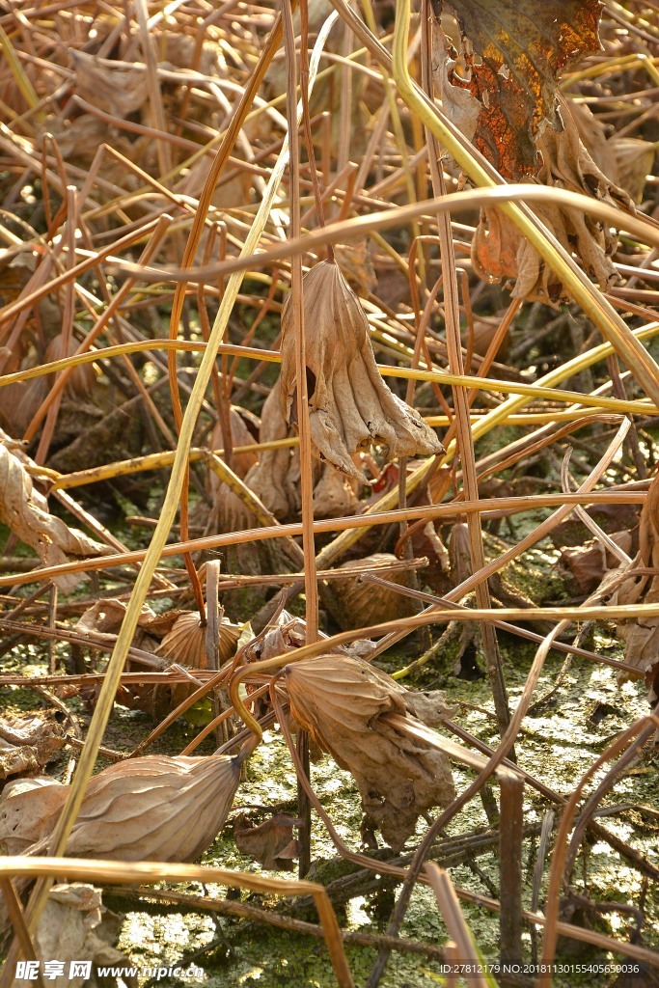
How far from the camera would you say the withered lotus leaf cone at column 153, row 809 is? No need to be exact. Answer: I'd estimate 1.4 m.
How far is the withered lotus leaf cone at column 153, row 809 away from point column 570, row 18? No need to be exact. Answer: It comes to 0.9 m.
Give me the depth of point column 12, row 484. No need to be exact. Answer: That's 1.7 m.
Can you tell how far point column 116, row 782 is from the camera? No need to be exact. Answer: I'd estimate 1.4 m.
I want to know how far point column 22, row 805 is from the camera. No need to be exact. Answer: Somewhere near 1.5 m.
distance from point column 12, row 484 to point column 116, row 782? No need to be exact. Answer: My estimate is 0.5 m.
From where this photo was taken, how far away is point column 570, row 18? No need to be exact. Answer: I'd say 1.5 m.
